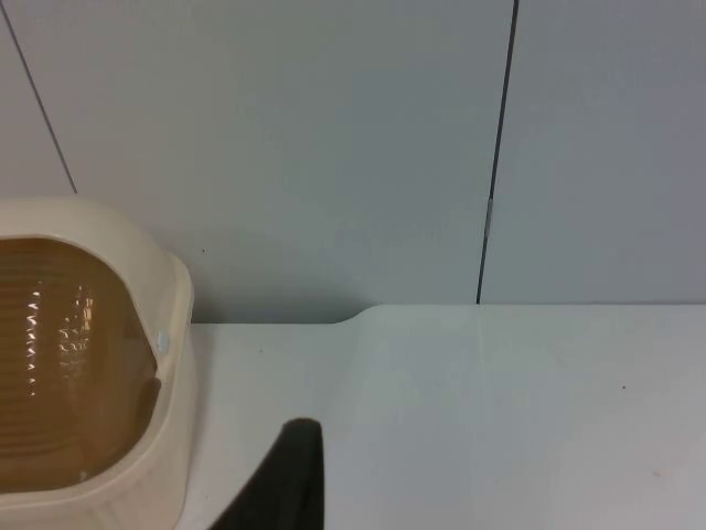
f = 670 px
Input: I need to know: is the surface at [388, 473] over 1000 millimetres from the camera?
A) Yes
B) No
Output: B) No
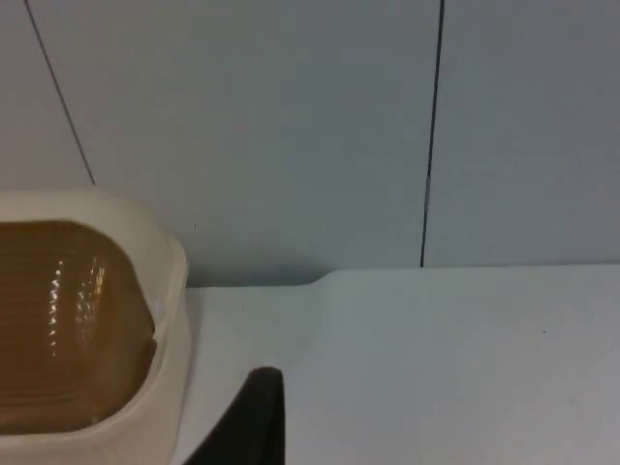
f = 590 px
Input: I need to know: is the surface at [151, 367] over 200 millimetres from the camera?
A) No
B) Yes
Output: B) Yes
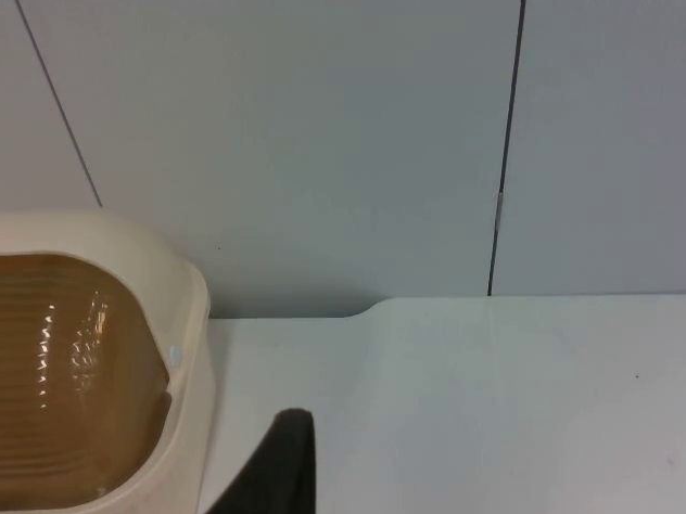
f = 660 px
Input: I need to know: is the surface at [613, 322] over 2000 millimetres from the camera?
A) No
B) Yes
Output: A) No
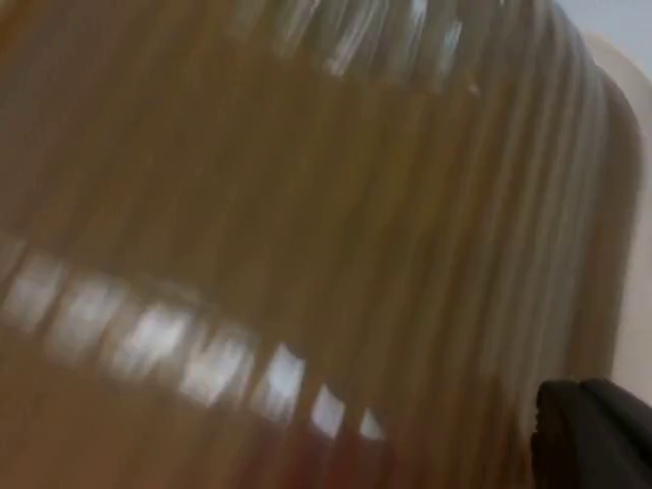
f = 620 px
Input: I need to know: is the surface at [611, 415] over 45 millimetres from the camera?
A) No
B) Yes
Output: B) Yes
